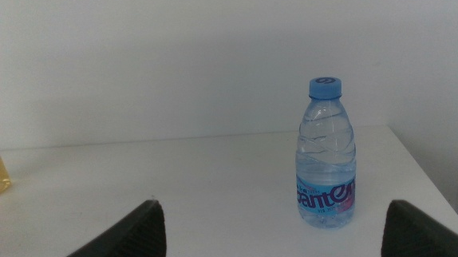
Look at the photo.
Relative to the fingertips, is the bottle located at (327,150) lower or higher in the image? Higher.
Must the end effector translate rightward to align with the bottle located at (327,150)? Yep.
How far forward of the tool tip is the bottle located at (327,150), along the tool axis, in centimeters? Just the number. 23.9
